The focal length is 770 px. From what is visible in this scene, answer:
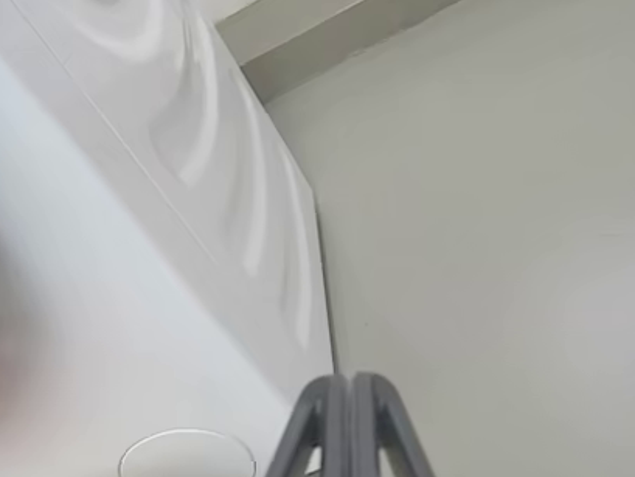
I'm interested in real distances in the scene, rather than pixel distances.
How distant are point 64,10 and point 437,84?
26.56 inches

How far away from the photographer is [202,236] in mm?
566

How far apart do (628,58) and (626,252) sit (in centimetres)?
33.2

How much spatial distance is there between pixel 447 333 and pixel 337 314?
14.2 cm

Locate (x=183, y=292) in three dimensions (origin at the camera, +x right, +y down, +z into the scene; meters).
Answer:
(-0.090, 0.036, 0.506)

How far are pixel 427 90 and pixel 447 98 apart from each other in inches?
1.90

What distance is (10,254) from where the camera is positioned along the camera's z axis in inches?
18.83

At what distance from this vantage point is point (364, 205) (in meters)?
0.951

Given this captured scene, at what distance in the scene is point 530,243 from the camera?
765mm

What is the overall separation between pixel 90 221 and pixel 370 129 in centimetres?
67.0

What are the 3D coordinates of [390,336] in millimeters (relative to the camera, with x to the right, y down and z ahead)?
(70, 98, 756)

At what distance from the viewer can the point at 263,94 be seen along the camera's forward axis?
131.7cm

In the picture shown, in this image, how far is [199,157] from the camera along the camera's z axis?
2.093 ft

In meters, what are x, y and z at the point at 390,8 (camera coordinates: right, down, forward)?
(0.111, -0.356, 1.249)

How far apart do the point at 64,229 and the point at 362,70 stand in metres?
0.848

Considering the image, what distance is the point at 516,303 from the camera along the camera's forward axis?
709mm

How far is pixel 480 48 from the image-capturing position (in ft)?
3.669

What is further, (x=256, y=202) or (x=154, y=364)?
(x=256, y=202)

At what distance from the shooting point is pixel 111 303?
1.663ft
